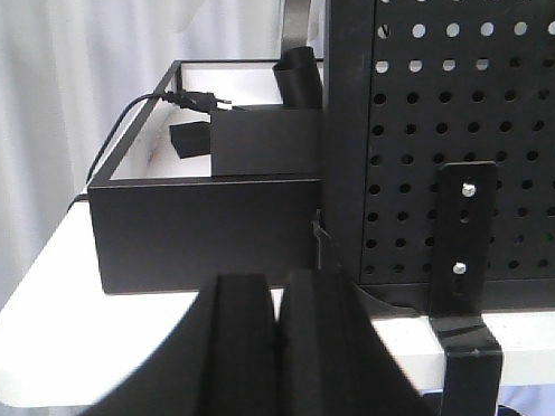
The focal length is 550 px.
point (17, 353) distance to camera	30.0 cm
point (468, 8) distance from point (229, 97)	44.6 cm
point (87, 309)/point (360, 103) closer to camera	point (360, 103)
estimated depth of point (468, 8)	24.9 cm
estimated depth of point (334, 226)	29.4 cm
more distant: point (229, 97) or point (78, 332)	point (229, 97)
